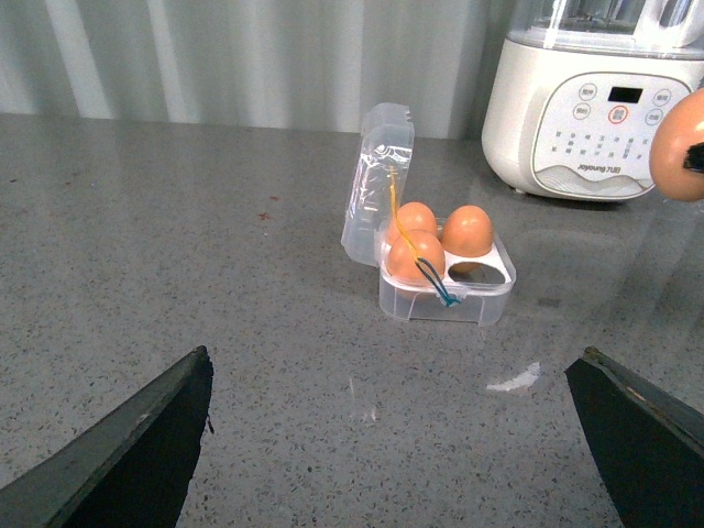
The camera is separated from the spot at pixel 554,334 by 32.3 centimeters.
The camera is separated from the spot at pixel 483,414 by 25.7 centimeters.
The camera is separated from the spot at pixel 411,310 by 32.2 centimeters.
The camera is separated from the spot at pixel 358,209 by 30.0 centimeters.
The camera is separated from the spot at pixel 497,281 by 33.8 centimeters.
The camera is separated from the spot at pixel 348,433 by 24.1 centimeters.
